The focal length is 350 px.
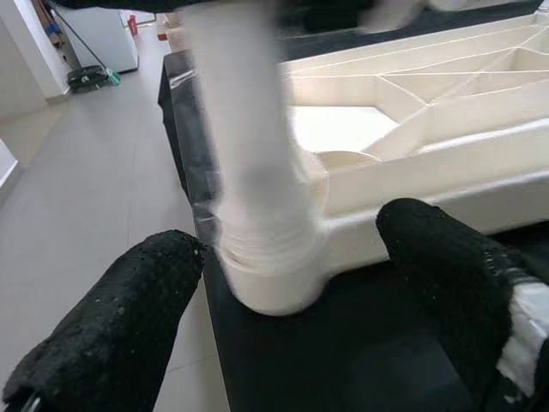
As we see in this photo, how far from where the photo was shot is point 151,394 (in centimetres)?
7.1

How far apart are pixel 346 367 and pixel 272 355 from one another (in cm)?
3.6

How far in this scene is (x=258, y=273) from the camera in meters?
0.167

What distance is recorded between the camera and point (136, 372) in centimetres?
6.4

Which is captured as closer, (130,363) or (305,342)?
(130,363)

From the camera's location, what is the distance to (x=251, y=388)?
161 mm

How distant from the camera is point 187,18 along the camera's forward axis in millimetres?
114

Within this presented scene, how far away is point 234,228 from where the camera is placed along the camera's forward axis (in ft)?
0.516

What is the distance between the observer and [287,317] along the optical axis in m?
0.185

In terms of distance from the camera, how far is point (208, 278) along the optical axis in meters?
0.219

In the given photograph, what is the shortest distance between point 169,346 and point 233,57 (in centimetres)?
9.0

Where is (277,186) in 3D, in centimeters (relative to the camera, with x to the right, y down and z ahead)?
(-0.1, -0.8, 14.4)

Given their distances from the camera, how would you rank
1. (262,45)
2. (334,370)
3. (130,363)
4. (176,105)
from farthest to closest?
1. (176,105)
2. (334,370)
3. (262,45)
4. (130,363)

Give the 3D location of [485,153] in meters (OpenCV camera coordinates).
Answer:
(0.105, -0.027, 0.176)

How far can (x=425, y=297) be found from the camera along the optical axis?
82 millimetres

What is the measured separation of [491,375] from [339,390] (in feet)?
0.335

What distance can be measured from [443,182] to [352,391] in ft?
0.356

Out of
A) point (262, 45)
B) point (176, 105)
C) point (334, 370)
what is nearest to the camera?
point (262, 45)

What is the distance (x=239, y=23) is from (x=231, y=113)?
0.099ft

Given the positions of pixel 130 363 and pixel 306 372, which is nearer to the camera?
pixel 130 363

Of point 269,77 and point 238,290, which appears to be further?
point 238,290

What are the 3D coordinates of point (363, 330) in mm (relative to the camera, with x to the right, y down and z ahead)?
(42, 61, 172)

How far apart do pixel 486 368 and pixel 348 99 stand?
299 millimetres
